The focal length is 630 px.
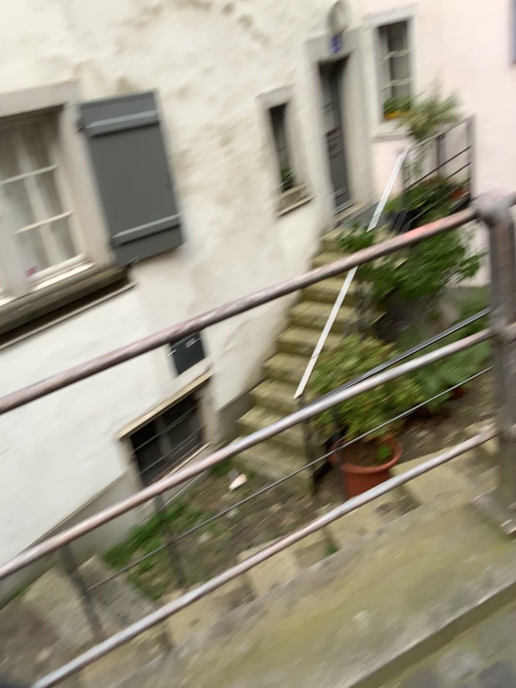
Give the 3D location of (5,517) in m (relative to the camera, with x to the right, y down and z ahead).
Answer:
(-1.76, 1.21, 4.37)

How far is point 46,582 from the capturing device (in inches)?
177

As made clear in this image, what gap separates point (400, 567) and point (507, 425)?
0.50 m

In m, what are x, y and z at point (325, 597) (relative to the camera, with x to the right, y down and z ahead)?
(0.19, 0.71, 1.76)

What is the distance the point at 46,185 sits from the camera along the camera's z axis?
4645 millimetres

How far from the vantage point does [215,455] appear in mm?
1415

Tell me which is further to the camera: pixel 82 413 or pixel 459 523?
pixel 82 413

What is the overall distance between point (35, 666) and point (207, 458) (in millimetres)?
3254

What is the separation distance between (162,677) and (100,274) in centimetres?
350

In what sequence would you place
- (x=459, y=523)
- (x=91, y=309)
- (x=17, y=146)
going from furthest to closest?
1. (x=91, y=309)
2. (x=17, y=146)
3. (x=459, y=523)

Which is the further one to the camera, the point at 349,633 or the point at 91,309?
the point at 91,309

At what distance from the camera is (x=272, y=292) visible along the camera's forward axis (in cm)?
139

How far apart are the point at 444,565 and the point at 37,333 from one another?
349cm

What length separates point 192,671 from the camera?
5.35 feet

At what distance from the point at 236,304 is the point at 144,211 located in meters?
3.75

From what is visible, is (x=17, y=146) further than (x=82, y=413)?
No

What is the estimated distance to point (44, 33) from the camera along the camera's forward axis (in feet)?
13.7

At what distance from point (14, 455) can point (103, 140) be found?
2329mm

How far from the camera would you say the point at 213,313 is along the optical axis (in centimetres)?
139

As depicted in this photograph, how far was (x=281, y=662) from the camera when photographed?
161 centimetres

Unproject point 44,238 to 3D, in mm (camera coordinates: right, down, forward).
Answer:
(-1604, -789, 4708)

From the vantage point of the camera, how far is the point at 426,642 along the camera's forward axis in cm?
162

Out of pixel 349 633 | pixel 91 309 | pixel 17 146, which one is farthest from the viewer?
pixel 91 309
